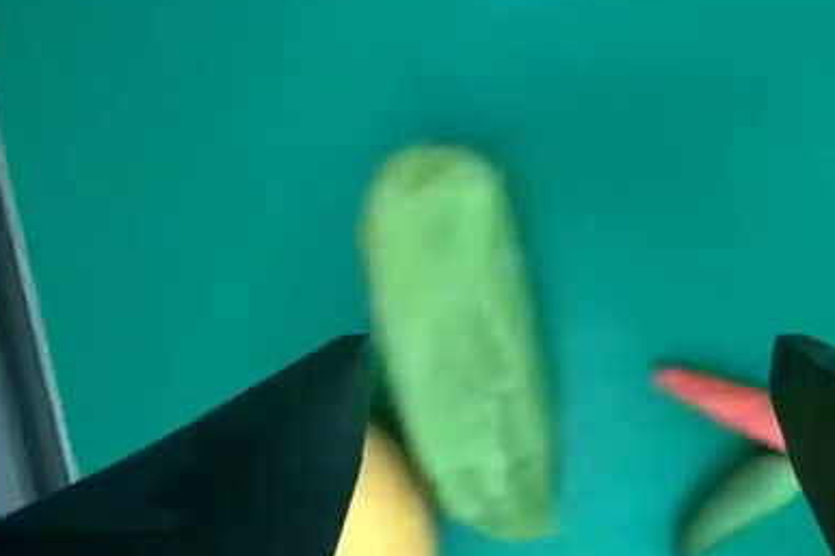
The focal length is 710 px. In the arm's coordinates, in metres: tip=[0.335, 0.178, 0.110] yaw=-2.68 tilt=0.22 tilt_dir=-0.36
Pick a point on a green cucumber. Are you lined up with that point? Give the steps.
Green cucumber: pixel (461, 366)
Going straight down, the gripper lands at: (610, 242)
Gap right in the picture ≈ -0.038 m
Gap up in the picture ≈ -0.028 m
Picture right, in the arm's axes = (cos(yaw), sin(yaw)) = (cos(-2.68), sin(-2.68)) = (-0.895, -0.445)
Picture up, in the arm's axes = (-sin(yaw), cos(yaw)) = (0.445, -0.895)
Move = gap right × picture right + gap up × picture up = -0.038 × (-0.895, -0.445) + (-0.028) × (0.445, -0.895) = (0.022, 0.042) m
Target = tip + move = (0.335, 0.178) + (0.022, 0.042) = (0.357, 0.220) m
Length of the move = √(0.022² + 0.042²) = 0.047 m
Lined up (within 0.02 m)? 0.047 ≥ 0.02, so no
